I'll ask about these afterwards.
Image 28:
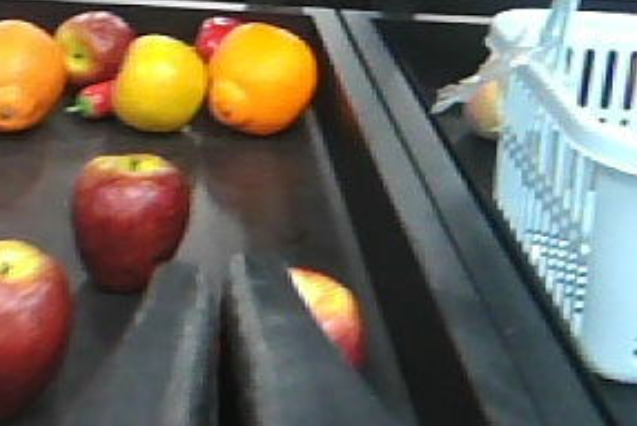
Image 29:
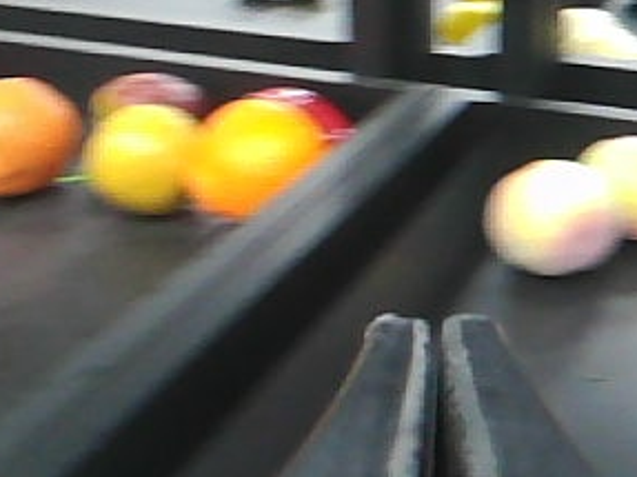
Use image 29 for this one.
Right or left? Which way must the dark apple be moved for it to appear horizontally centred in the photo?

right

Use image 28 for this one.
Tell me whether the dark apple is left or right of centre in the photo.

left

